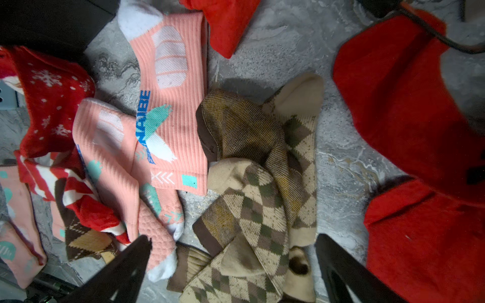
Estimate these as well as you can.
<question>Tell me how much farther the gripper must advance to line up with the tan argyle socks near (x=262, y=196). I need it in centimeters. Round it.</question>
<answer>About 6 centimetres.</answer>
<question>Where is the tan argyle socks near (x=262, y=196) left-right relative to the gripper fingers, and how far (centimeters)? Round it.</question>
<answer>Something like 2 centimetres right.</answer>
